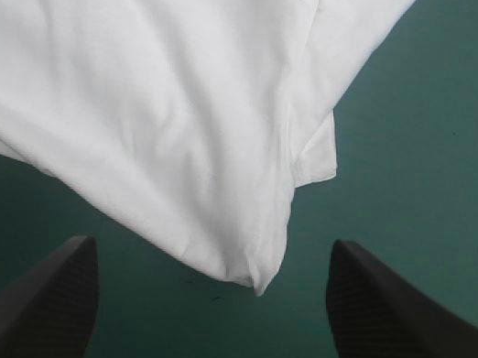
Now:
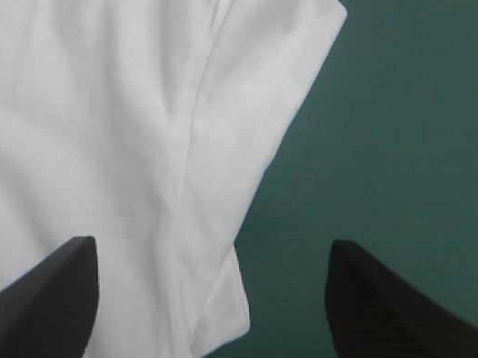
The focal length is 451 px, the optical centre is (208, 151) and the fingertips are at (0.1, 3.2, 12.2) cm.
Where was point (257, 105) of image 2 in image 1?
out of view
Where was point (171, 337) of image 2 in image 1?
[279, 157]
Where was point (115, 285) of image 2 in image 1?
[239, 114]
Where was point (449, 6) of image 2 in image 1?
out of view
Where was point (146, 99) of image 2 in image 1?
out of view
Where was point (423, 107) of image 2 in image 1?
out of view
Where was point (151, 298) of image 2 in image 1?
[266, 128]
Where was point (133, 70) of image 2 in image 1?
out of view
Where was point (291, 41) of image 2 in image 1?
out of view
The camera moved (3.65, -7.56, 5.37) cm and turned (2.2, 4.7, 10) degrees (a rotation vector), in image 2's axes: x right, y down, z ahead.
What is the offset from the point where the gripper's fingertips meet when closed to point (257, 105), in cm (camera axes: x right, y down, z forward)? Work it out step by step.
In image 1: out of view, so can't triangulate
Estimated depth ≈ 23.1 cm
Right of the camera = (x - centre x) × depth / focal length = (257 - 208) × 23.1 / 451 = 2.5 cm
Down from the camera = (y - centre y) × depth / focal length = (105 - 151) × 23.1 / 451 = -2.4 cm
From the fingertips = (right, down, depth) - fingertips = (2.5, -2.4, 23.1) - (0.1, 3.2, 12.2) = (2.4, -5.6, 10.9) cm
If I closed now, would that point be between the fingertips? no
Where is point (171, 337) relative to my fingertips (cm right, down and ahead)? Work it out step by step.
In image 1: (279, 157)
Lens distortion: small
Without the rotation = (279, 157) rotated by (-2.2, -4.7, -10) degrees = (243, 165)
Shift in y = 165 - 337 = -172 px
Pixels from centre = 165 - 151 = 14 px
Depth = (focal length × move down - pixels from centre × move ahead) / shift = (451 × (-7.56) - 14 × 5.37) / (-172) = (-3409.56 - 75.18) / (-172) = -3484.74 / (-172) = 20.3 cm
Right of the camera = (x - centre x) × depth / focal length = (171 - 208) × 20.3 / 451 = -1.7 cm
Down from the camera = (y - centre y) × depth / focal length = (337 - 151) × 20.3 / 451 = 8.4 cm
From the fingertips = (right, down, depth) - fingertips = (-1.7, 8.4, 20.3) - (0.1, 3.2, 12.2) = (-1.8, 5.2, 8.1) cm
If I closed now, would that point be between the fingertips? no
